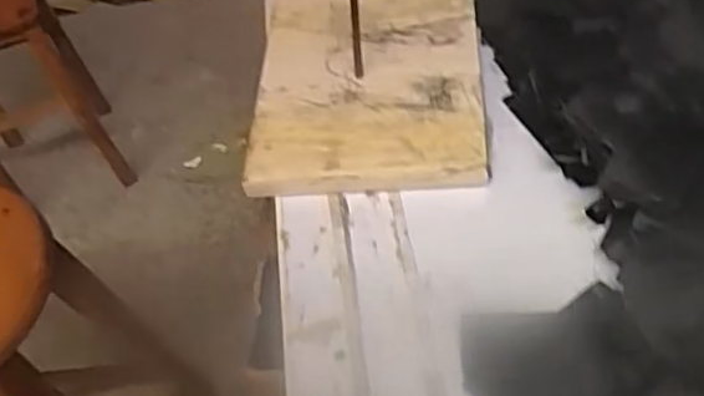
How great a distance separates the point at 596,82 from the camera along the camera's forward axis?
0.519 metres

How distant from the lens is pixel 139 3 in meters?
2.161

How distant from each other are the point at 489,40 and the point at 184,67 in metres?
1.356

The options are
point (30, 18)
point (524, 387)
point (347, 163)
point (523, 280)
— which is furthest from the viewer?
point (30, 18)

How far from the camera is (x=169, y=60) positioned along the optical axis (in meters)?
1.930

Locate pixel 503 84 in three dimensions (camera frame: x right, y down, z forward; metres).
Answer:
(0.130, -0.098, 0.635)

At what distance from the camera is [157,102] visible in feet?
6.338

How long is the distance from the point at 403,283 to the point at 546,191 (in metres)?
0.128

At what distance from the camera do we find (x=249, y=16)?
1.956 meters

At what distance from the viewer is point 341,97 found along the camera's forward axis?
624mm

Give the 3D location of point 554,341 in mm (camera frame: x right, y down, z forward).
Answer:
(130, 92, 475)

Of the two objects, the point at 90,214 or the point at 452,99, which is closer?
the point at 452,99

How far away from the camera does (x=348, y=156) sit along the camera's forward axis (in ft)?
1.893

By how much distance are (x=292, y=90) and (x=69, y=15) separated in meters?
1.774

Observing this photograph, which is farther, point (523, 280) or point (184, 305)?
point (184, 305)

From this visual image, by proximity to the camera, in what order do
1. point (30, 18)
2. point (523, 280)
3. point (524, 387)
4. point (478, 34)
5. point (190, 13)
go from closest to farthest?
point (524, 387) < point (523, 280) < point (478, 34) < point (30, 18) < point (190, 13)

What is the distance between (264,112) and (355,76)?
0.271ft

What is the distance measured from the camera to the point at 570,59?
0.534 m

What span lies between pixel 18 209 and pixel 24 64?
101.1 cm

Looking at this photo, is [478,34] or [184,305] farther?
[184,305]

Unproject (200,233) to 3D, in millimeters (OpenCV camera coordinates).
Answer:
(-318, 75, 1631)

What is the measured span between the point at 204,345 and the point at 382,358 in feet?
3.164

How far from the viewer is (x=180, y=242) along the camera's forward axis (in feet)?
5.353
